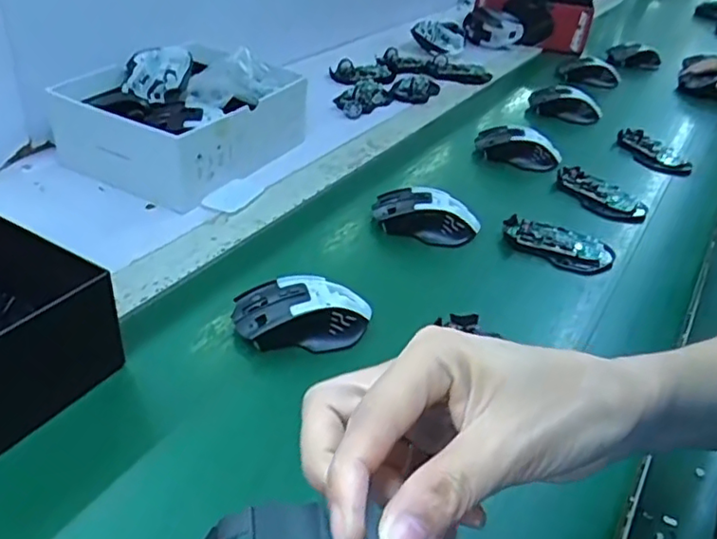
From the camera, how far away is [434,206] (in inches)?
25.89

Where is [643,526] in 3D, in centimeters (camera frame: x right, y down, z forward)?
(18.4, 16.6, 40.8)

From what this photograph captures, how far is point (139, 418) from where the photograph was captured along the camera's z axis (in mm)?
467

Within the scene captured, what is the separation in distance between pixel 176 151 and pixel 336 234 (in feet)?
0.602

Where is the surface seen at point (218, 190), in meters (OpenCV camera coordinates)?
(-0.155, -0.088, 0.700)

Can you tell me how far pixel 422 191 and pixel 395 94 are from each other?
403mm

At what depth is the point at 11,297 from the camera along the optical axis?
20.33 inches

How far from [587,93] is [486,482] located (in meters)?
0.948

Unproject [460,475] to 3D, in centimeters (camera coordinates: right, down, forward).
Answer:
(3.1, 6.2, 19.1)

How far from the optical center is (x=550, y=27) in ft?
4.203

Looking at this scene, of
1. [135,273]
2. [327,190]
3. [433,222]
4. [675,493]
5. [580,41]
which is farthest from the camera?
[580,41]

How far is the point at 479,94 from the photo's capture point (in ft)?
3.442

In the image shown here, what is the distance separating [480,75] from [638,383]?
965mm

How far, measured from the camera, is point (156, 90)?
29.72 inches

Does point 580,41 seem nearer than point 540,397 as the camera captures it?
No

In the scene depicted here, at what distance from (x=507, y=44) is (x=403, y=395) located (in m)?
1.210

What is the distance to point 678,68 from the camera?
1221 mm

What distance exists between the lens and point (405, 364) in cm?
21.6

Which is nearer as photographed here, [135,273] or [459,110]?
[135,273]

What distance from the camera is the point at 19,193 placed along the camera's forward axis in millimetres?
674

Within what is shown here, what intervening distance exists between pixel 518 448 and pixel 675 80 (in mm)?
1151

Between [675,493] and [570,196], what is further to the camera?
[570,196]

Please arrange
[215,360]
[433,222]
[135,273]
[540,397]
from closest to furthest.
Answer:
[540,397]
[215,360]
[135,273]
[433,222]
